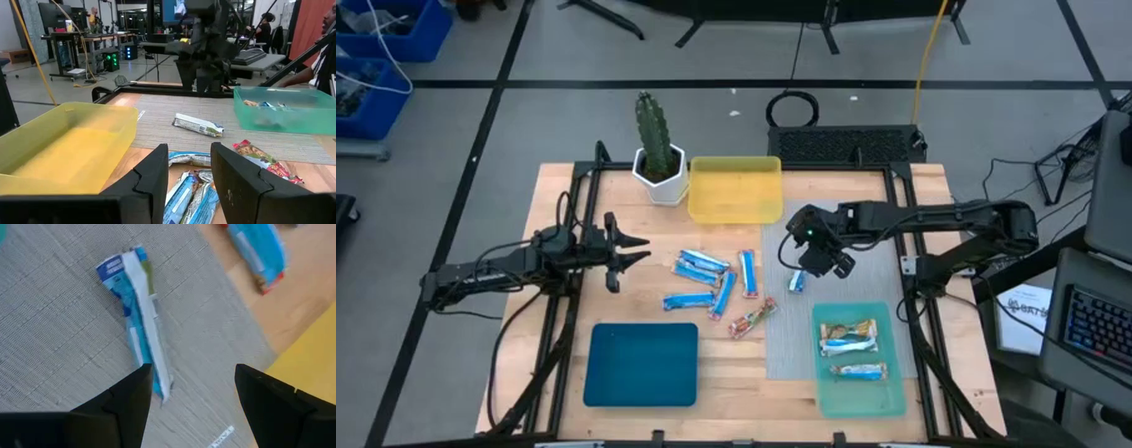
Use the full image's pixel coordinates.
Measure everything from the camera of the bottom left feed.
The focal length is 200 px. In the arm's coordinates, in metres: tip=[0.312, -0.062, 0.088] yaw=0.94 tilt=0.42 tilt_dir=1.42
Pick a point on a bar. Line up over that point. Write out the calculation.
Bar: pixel (138, 317)
Going straight down, the gripper lands at: (158, 346)
Gap right in the image ≈ -0.017 m
Gap up in the image ≈ 0.025 m
Image right, in the arm's axes = (cos(yaw), sin(yaw)) = (cos(0.94), sin(0.94)) = (0.590, 0.808)
Image up, in the arm's axes = (-sin(yaw), cos(yaw)) = (-0.808, 0.590)
Move = gap right × image right + gap up × image up = -0.017 × (0.590, 0.808) + 0.025 × (-0.808, 0.590) = (-0.030, 0.001) m
Target = tip + move = (0.312, -0.062) + (-0.030, 0.001) = (0.282, -0.061) m
Distance to move = √((-0.030)² + 0.001²) = 0.030 m
Already lined up (within 0.02 m)? 0.030 ≥ 0.02, so no
